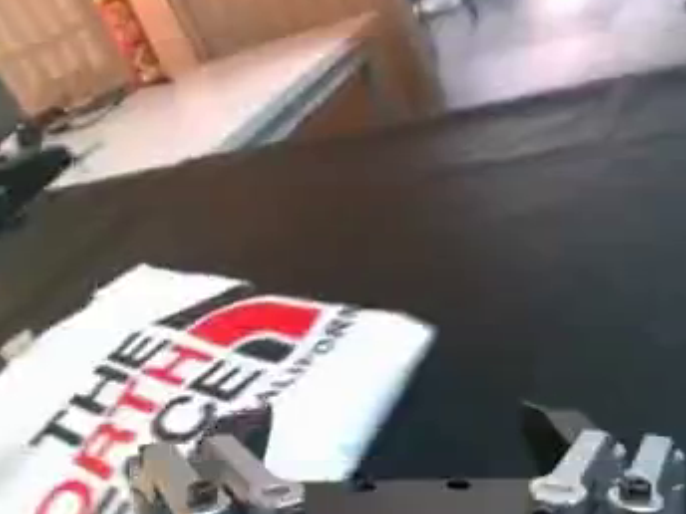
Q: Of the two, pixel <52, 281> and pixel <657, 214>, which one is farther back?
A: Pixel <52, 281>
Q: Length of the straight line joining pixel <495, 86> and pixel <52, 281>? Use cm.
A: 279.7 centimeters
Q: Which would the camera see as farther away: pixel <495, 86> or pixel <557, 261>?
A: Pixel <495, 86>
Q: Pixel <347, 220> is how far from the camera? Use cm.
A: 51.2 centimeters
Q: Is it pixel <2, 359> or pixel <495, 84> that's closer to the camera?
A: Pixel <2, 359>
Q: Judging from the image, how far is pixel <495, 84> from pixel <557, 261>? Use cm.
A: 297.6 centimeters
